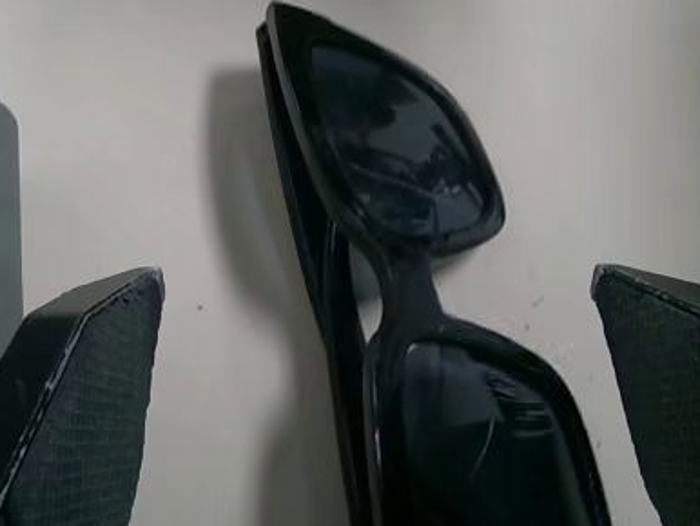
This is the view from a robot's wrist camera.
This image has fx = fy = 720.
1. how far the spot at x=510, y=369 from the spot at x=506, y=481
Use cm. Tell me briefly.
The spot at x=510, y=369 and the spot at x=506, y=481 sit about 2.1cm from each other.
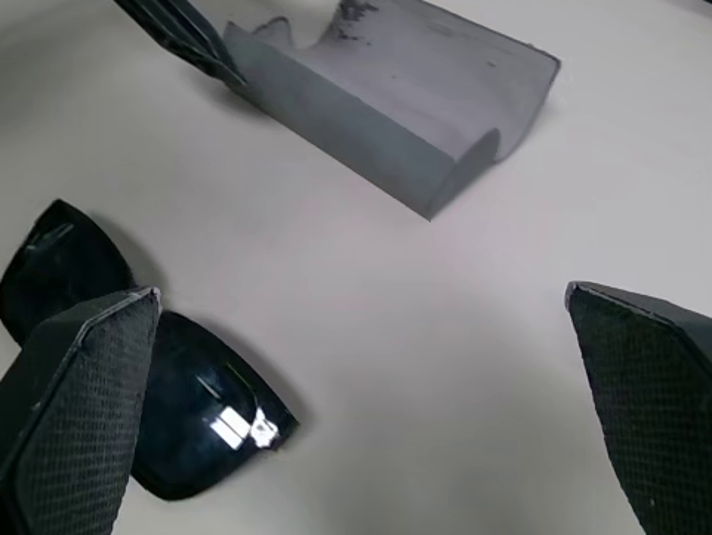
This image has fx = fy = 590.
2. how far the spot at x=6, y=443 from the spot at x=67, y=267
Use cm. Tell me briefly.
The spot at x=6, y=443 and the spot at x=67, y=267 sit about 18.3cm from each other.
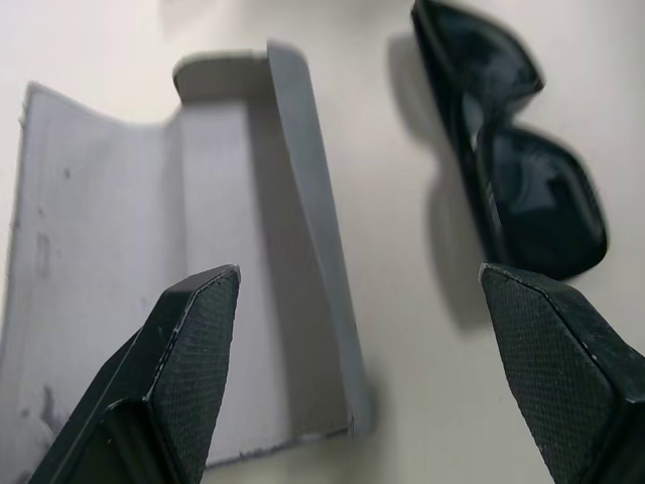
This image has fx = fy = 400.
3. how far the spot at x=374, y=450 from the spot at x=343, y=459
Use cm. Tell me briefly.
The spot at x=374, y=450 and the spot at x=343, y=459 sit about 1.0cm from each other.
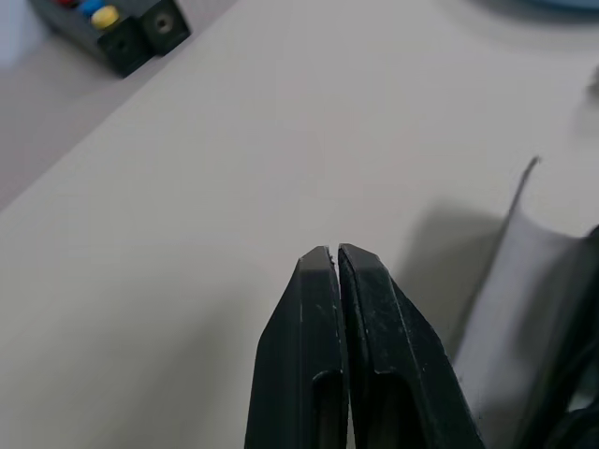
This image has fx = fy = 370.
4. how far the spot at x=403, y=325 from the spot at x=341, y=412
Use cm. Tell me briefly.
The spot at x=403, y=325 and the spot at x=341, y=412 sit about 1.8cm from each other.
